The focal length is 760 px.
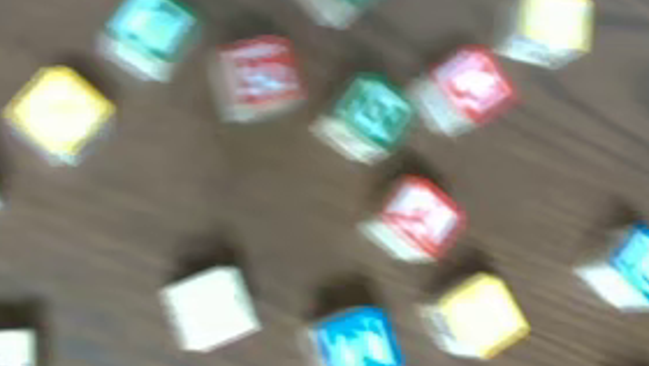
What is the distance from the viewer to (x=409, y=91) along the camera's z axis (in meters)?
0.410

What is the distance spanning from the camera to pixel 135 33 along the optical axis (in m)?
0.341

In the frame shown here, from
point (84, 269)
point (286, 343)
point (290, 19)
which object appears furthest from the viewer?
point (290, 19)

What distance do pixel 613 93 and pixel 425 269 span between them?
0.506 ft

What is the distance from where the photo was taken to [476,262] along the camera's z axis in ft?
1.326

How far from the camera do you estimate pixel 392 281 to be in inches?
15.29

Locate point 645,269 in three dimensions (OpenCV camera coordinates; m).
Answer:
(0.160, 0.044, 0.395)

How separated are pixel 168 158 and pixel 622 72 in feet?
0.865

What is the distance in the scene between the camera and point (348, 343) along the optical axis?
0.344 meters

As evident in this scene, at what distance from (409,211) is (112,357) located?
0.512 feet

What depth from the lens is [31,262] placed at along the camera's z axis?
338mm

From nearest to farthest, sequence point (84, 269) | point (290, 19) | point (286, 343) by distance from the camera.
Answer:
point (84, 269) < point (286, 343) < point (290, 19)

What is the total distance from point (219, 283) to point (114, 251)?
0.188 ft

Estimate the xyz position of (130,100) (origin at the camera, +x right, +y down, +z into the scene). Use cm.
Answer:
(-9.6, -4.0, 36.6)

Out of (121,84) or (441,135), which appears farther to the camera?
(441,135)

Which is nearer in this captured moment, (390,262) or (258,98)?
(258,98)

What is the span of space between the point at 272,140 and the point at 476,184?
0.112 meters

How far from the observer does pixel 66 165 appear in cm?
35.0

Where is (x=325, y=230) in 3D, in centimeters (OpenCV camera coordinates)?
(0.0, 2.4, 38.3)

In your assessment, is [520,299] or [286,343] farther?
[520,299]

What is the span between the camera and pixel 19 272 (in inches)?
13.23

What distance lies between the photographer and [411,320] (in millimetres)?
388

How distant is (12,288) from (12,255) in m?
0.015
